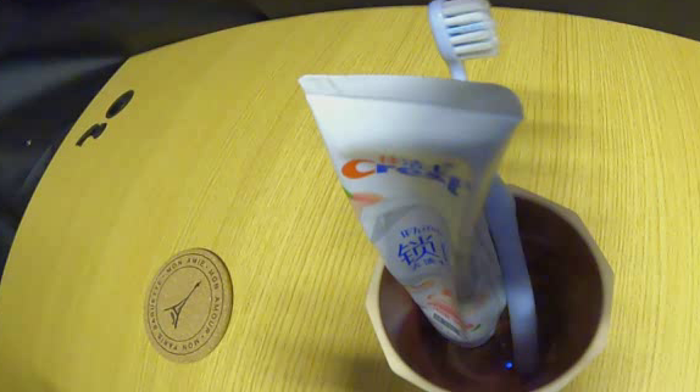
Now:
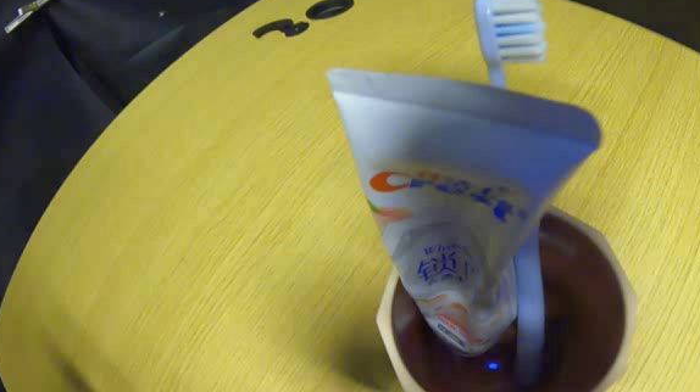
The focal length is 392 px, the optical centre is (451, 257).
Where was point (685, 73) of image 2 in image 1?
[360, 32]
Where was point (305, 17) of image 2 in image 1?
[105, 118]
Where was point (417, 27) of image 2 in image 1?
[161, 98]
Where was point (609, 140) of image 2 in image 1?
[268, 123]
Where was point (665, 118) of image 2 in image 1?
hidden
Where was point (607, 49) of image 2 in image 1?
[287, 47]
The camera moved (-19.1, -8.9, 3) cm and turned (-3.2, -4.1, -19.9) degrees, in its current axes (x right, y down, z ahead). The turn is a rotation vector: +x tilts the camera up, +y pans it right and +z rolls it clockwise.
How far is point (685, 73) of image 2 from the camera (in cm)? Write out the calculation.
Match in image 1: (360, 32)
Lens distortion: too large to triangulate
Estimated depth ≈ 27.8 cm
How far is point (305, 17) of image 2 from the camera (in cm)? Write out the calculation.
Match in image 1: (105, 118)
Lens distortion: too large to triangulate
Estimated depth ≈ 32.9 cm
